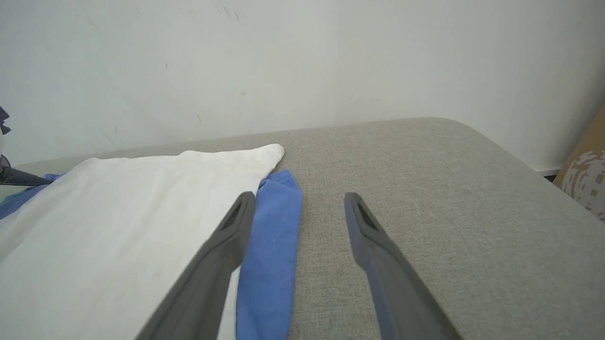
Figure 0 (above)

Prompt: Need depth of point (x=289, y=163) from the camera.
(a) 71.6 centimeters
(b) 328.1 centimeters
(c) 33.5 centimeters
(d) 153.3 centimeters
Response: c

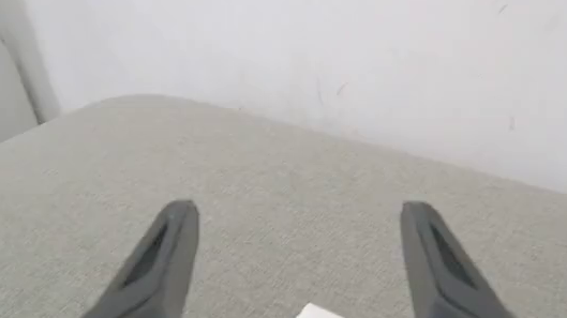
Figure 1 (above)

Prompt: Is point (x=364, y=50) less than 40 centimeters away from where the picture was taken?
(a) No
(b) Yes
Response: a

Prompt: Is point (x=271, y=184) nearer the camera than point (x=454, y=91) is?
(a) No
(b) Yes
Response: b

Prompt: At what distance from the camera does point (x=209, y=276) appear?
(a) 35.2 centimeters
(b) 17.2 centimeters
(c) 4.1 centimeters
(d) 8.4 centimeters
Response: a

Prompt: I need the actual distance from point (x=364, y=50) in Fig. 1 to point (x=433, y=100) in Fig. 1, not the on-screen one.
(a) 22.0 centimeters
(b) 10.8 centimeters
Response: b

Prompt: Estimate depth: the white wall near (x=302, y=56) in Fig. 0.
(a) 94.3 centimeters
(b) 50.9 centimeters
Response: b

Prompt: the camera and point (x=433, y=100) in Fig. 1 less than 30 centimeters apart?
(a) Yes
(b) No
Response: b

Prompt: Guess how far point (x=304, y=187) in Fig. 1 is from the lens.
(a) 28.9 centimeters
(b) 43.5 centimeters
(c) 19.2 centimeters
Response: b

